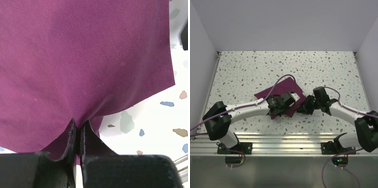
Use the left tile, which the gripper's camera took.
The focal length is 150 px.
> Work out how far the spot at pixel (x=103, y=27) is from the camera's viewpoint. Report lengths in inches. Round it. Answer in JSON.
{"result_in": 4}
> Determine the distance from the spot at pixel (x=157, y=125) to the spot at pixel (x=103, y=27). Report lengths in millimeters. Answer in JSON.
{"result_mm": 147}
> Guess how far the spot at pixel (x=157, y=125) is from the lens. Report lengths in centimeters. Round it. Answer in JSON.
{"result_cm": 20}
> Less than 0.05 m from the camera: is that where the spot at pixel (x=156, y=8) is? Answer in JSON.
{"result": false}
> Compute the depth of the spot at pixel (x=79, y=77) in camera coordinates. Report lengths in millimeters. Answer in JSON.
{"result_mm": 114}
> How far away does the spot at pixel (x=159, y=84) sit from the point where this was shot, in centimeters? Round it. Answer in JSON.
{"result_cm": 15}
